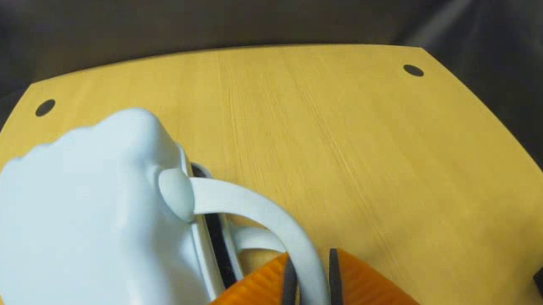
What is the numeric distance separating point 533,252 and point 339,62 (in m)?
0.586

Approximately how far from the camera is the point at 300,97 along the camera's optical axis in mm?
462

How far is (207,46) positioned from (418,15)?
0.555 m

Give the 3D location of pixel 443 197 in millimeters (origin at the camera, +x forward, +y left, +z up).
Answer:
(326, -245, -77)

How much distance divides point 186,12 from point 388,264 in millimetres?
591

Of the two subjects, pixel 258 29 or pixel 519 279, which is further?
pixel 258 29

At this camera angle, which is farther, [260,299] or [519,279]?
[519,279]

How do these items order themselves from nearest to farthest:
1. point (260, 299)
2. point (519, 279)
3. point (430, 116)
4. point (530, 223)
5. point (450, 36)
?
point (260, 299), point (519, 279), point (530, 223), point (430, 116), point (450, 36)

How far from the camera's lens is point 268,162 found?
0.365m

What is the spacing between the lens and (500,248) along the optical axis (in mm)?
262

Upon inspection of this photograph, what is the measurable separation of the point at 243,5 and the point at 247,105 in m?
0.253

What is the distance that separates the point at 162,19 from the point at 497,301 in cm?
78.7

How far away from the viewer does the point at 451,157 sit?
0.376 meters

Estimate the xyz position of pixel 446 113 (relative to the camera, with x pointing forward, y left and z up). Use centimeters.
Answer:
(45.7, -35.1, 9.0)

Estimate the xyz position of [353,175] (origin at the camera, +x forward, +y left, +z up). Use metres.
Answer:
(0.354, -0.112, -0.037)

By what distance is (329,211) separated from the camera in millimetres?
316

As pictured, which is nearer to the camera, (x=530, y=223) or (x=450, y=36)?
(x=530, y=223)

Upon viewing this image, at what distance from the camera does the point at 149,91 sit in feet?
1.511

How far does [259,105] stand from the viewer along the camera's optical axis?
0.443 meters

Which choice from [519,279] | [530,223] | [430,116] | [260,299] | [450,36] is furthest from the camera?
[450,36]

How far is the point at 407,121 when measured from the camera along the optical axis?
0.433 m

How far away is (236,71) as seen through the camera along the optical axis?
50.9cm

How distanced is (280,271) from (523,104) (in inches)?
39.67
